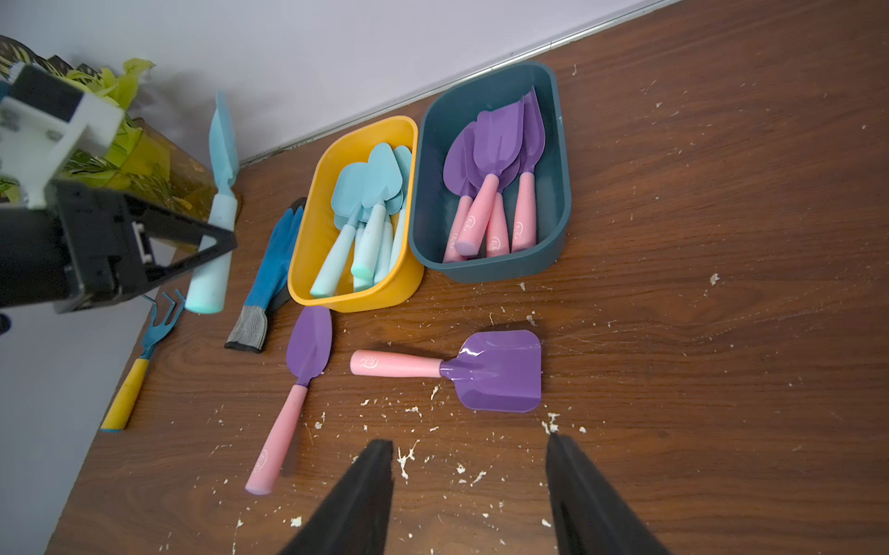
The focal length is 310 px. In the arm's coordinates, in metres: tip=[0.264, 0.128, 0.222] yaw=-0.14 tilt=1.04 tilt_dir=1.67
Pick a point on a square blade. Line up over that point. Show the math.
Square blade: at (496, 373)
Going straight down, the gripper lands at: (553, 469)
Gap right in the image ≈ -0.041 m
Gap up in the image ≈ 0.074 m
Image right, in the arm's axes = (cos(yaw), sin(yaw)) = (cos(-0.14), sin(-0.14)) = (0.990, -0.140)
Image up, in the arm's axes = (-sin(yaw), cos(yaw)) = (0.140, 0.990)
Move = gap right × image right + gap up × image up = -0.041 × (0.990, -0.140) + 0.074 × (0.140, 0.990) = (-0.030, 0.079) m
Goal = tip + move = (0.264, 0.128) + (-0.030, 0.079) = (0.234, 0.207) m
Distance to move = √((-0.030)² + 0.079²) = 0.085 m
Lined up before the move (within 0.02 m)? 0.085 ≥ 0.02, so no
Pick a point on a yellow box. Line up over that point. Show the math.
Yellow box: at (309, 230)
Going straight down, the gripper lands at: (553, 469)
Gap right in the image ≈ -0.272 m
Gap up in the image ≈ 0.255 m
Image right, in the arm's axes = (cos(yaw), sin(yaw)) = (cos(-0.14), sin(-0.14)) = (0.990, -0.140)
Image up, in the arm's axes = (-sin(yaw), cos(yaw)) = (0.140, 0.990)
Move = gap right × image right + gap up × image up = -0.272 × (0.990, -0.140) + 0.255 × (0.140, 0.990) = (-0.234, 0.291) m
Goal = tip + move = (0.264, 0.128) + (-0.234, 0.291) = (0.030, 0.419) m
Distance to move = √((-0.234)² + 0.291²) = 0.373 m
Lined up before the move (within 0.02 m)? 0.373 ≥ 0.02, so no
